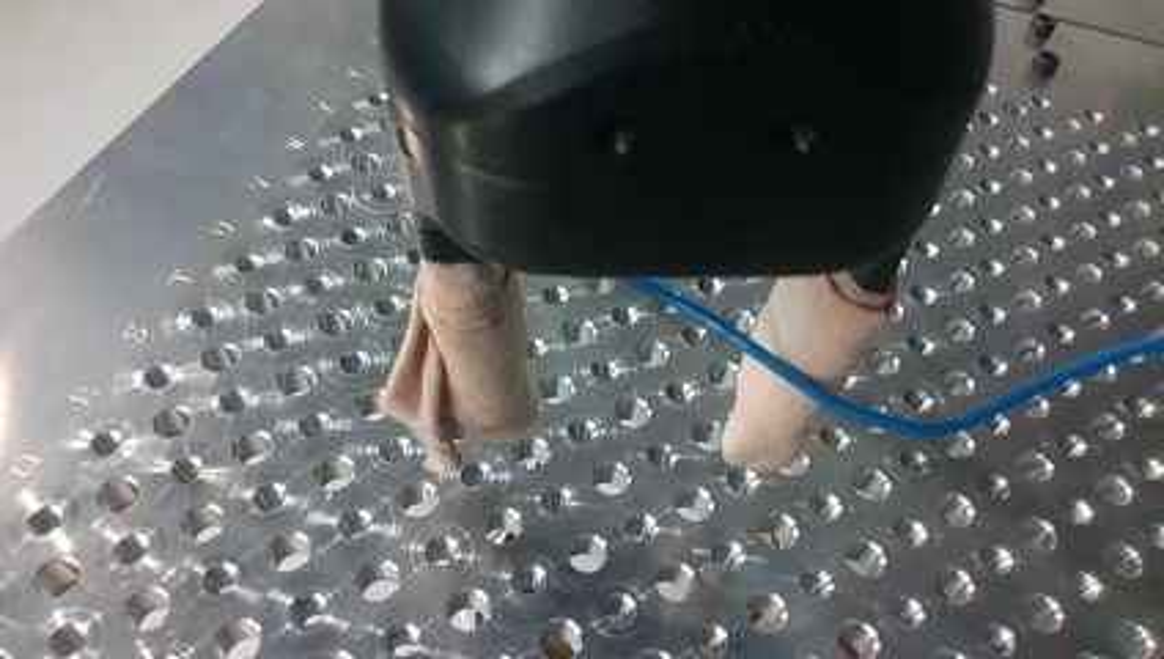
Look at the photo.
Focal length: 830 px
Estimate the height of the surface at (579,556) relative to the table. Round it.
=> 0 cm
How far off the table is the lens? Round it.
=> 17 cm
